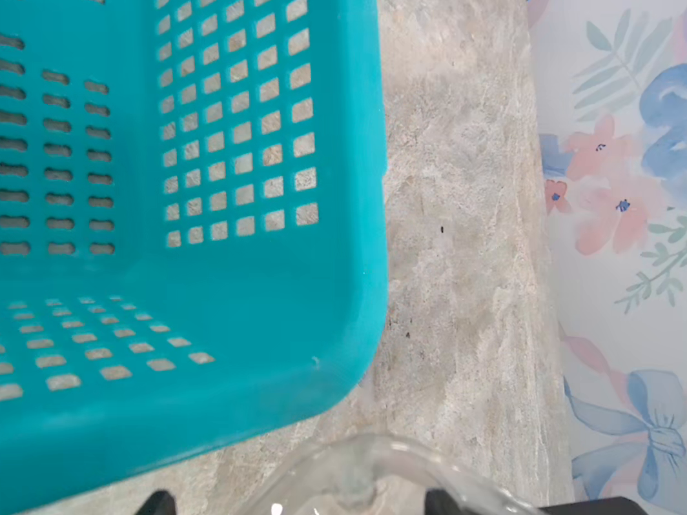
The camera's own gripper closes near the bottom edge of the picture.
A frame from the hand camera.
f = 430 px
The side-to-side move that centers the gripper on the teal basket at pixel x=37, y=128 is 10.0 cm to the left.
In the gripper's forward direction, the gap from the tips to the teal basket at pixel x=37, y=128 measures 10.5 cm.
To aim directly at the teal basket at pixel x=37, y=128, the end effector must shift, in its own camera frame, up.
